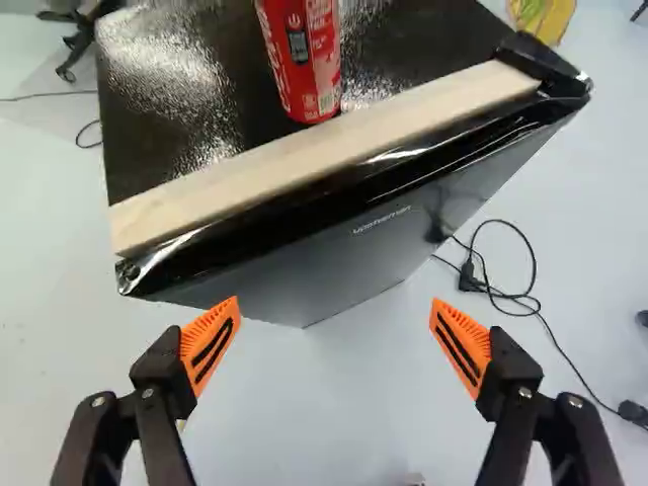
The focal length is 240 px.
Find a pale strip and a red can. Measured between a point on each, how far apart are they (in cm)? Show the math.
Pale strip: at (266, 171), depth ~ 22.4 cm
Red can: at (300, 29), depth ~ 15.8 cm
Offset across the image ~ 8.3 cm
Depth offset = 22.4 - 15.8 = 6.6 cm
Straight-line distance = sqrt(offset across the image**2 + depth offset**2) = sqrt(8.3**2 + 6.6**2) = 10.6 cm
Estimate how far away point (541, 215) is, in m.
1.068
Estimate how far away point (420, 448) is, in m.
0.804
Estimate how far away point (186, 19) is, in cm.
31.4
